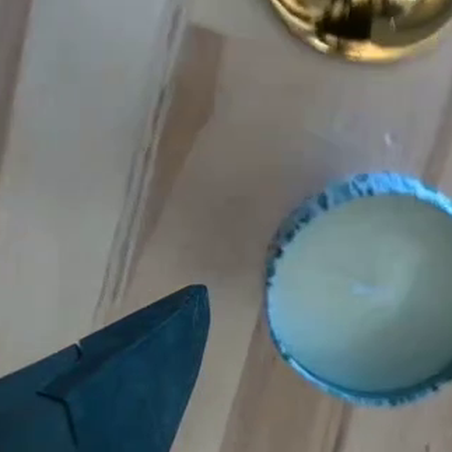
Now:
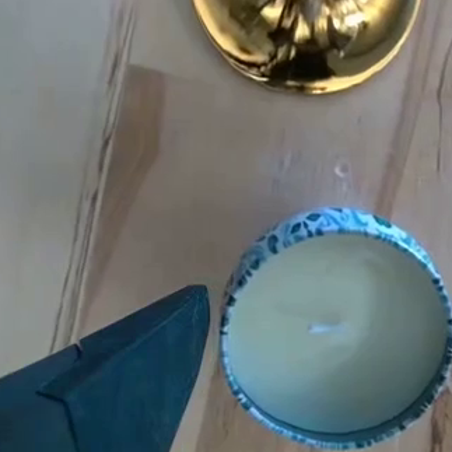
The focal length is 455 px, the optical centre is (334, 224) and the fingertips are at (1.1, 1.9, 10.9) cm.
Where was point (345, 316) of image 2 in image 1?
[387, 278]
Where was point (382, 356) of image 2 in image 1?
[421, 319]
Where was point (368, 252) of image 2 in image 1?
[415, 215]
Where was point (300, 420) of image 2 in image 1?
[336, 376]
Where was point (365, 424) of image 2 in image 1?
[399, 384]
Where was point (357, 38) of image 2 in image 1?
[412, 12]
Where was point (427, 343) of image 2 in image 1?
out of view
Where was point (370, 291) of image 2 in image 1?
[413, 254]
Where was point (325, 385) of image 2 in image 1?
[363, 344]
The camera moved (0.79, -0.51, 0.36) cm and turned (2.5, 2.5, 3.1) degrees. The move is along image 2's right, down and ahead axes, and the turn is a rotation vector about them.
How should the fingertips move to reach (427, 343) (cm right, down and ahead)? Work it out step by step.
Match in image 1: out of view, so can't triangulate
Depth by eye ≈ 11.8 cm
Right of the camera = (x − centre x) × depth ÷ focal length = (427 − 334) × 11.8 ÷ 455 = 2.4 cm
Down from the camera = (y − centre y) × depth ÷ focal length = (343 − 224) × 11.8 ÷ 455 = 3.1 cm
Offset = (right, down, depth) − fingertips = (2.4, 3.1, 11.8) − (1.1, 1.9, 10.9) = (1.3, 1.2, 0.9) cm
Between the fingers? maybe
